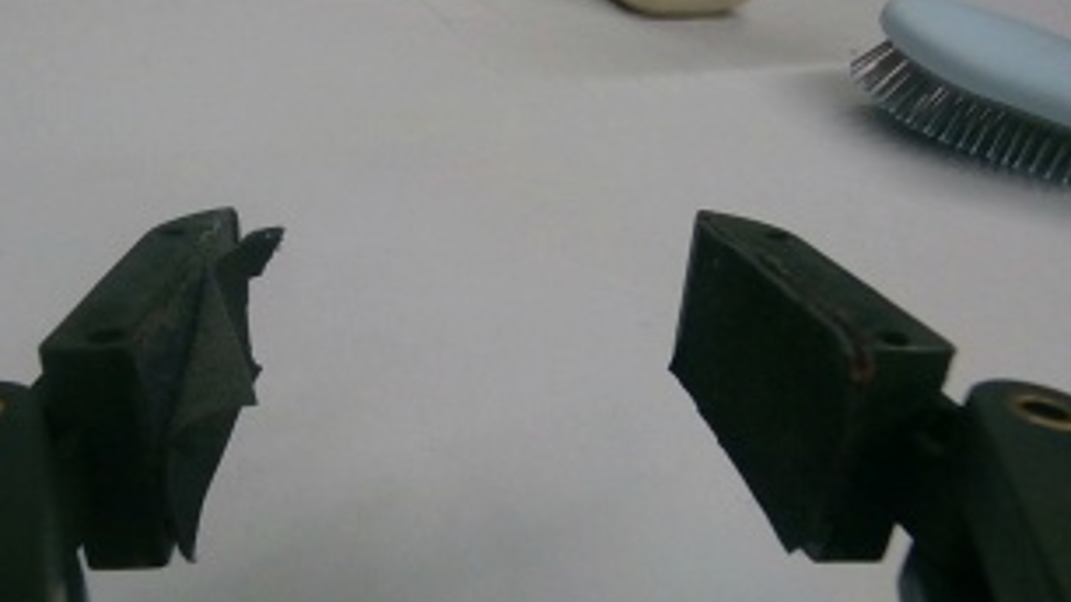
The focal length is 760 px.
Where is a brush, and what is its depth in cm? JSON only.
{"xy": [985, 82], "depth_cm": 27.9}
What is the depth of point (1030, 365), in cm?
22.0
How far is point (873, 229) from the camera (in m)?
0.26
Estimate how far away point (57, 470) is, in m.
0.07
